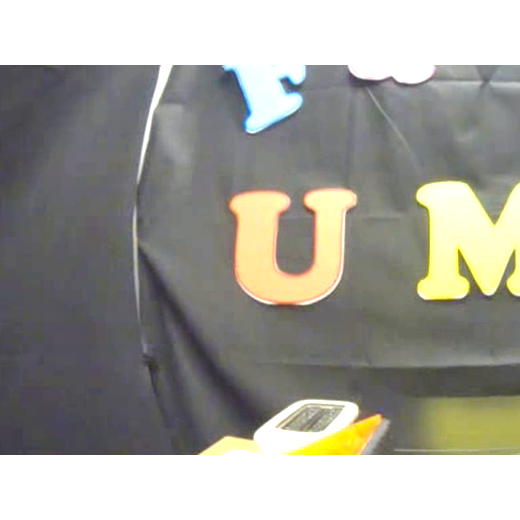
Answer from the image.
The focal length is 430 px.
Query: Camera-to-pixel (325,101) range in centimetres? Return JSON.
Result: {"estimate_cm": 106.7}
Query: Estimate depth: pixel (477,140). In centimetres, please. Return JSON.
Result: {"estimate_cm": 89.0}
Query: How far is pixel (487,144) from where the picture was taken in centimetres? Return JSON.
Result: {"estimate_cm": 87.7}
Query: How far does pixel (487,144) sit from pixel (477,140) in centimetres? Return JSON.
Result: {"estimate_cm": 2.7}
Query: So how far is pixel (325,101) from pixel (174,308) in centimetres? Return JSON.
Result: {"estimate_cm": 71.3}
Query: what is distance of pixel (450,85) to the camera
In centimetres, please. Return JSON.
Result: {"estimate_cm": 92.7}
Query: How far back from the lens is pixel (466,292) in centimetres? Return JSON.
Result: {"estimate_cm": 85.3}
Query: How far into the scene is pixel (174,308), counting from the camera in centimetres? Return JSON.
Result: {"estimate_cm": 109.2}
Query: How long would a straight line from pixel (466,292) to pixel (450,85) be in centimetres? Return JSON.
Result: {"estimate_cm": 60.6}
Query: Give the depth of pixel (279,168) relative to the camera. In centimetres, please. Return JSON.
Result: {"estimate_cm": 108.6}
